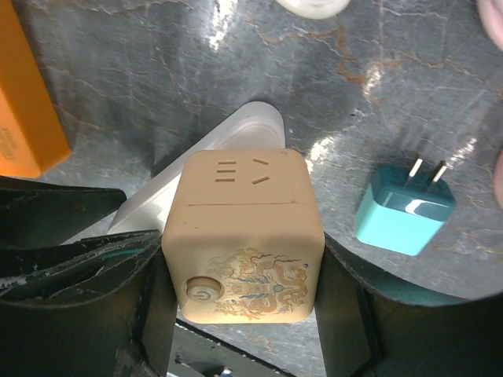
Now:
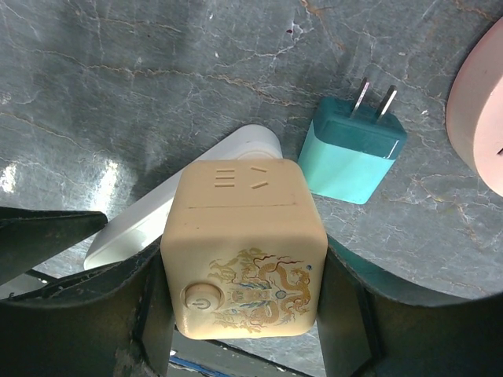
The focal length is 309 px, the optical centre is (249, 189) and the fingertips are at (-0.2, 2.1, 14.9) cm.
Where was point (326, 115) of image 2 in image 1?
[384, 184]
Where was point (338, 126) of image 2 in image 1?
[394, 194]
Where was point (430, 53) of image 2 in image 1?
[476, 132]
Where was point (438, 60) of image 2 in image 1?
[485, 137]
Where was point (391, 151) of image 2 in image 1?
[440, 214]
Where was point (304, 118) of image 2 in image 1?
[362, 179]
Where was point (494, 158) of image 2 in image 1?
out of view
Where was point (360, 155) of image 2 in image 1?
[412, 216]
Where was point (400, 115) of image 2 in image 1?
[450, 180]
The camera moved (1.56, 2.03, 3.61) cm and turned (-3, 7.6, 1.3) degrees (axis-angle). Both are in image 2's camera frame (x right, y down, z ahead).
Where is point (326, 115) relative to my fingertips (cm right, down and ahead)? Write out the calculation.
Match in image 1: (384, 184)
Lens distortion: small
With the camera's turn undone = (384, 184) rotated by (3, -7.6, -1.3) degrees = (338, 166)
Parallax in y = 166 − 115 = 51 px
Pixels from centre = 166 − 189 = -23 px
Depth = (focal length × move down − pixels from centre × move ahead) ÷ parallax = (309 × 2.03 − (-23) × 3.61) ÷ 51 = (627.27 − (-83.03)) ÷ 51 = 710.3 ÷ 51 = 13.9 cm
Right of the camera = (x − centre x) × depth ÷ focal length = (326 − 249) × 13.9 ÷ 309 = 3.5 cm
Down from the camera = (y − centre y) × depth ÷ focal length = (115 − 189) × 13.9 ÷ 309 = -3.3 cm
Offset = (right, down, depth) − fingertips = (3.5, -3.3, 13.9) − (-0.2, 2.1, 14.9) = (3.7, -5.4, -1.0) cm
Between the fingers? no
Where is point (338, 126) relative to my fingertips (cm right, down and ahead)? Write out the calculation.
Match in image 1: (394, 194)
Lens distortion: small
With the camera's turn undone = (394, 194) rotated by (3, -7.6, -1.3) degrees = (347, 175)
Parallax in y = 175 − 126 = 49 px
Pixels from centre = 175 − 189 = -14 px
Depth = (focal length × move down − pixels from centre × move ahead) ÷ parallax = (309 × 2.03 − (-14) × 3.61) ÷ 49 = (627.27 − (-50.54)) ÷ 49 = 677.81 ÷ 49 = 13.8 cm
Right of the camera = (x − centre x) × depth ÷ focal length = (338 − 249) × 13.8 ÷ 309 = 4.0 cm
Down from the camera = (y − centre y) × depth ÷ focal length = (126 − 189) × 13.8 ÷ 309 = -2.8 cm
Offset = (right, down, depth) − fingertips = (4.0, -2.8, 13.8) − (-0.2, 2.1, 14.9) = (4.2, -4.9, -1.1) cm
Between the fingers? no
